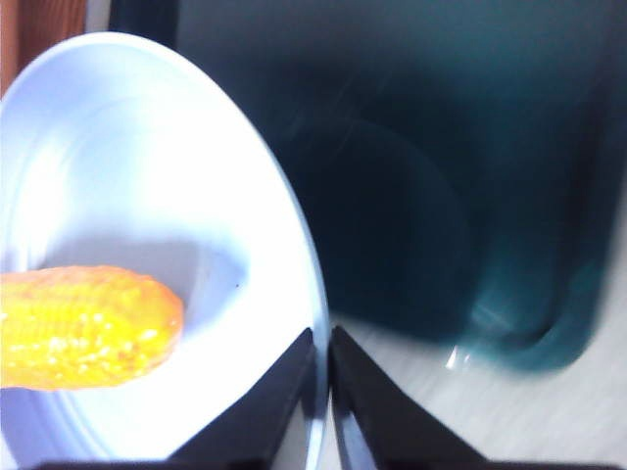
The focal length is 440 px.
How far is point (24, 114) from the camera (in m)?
0.182
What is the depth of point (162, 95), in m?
0.154
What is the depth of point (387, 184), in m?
0.183
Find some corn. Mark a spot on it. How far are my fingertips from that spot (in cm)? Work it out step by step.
Where the fingertips would meet: at (324, 339), depth: about 12.3 cm
Corn: at (81, 327), depth: about 14.4 cm
Ahead = object depth - fingertip depth = 14.4 - 12.3 = 2.1 cm
Right of the fingertips: about -7.8 cm
Down from the fingertips: about 0.1 cm
Straight-line distance = sqrt(ahead^2 + right^2 + down^2) = sqrt(2.1^2 + (-7.8)^2 + 0.1^2) = 8.1 cm
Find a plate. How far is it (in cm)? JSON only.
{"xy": [135, 168], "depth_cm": 17.7}
